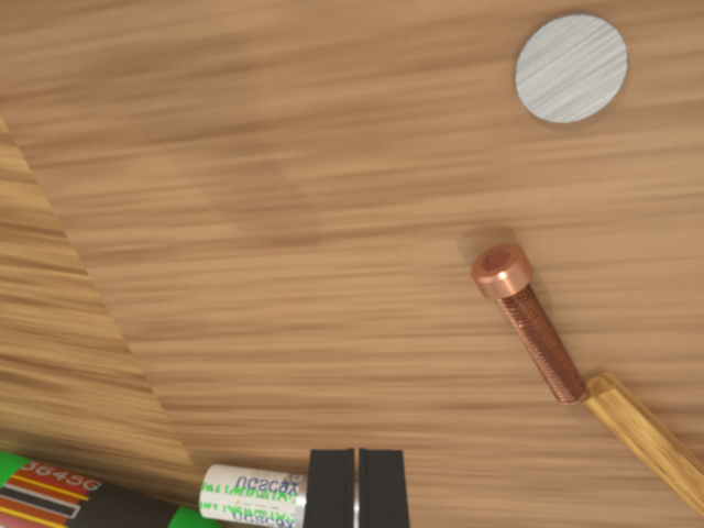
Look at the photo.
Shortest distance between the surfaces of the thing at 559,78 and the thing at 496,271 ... 1.3 inches
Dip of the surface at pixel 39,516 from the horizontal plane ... 81°
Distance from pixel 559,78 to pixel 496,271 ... 1.9 inches
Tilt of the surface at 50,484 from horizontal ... 68°
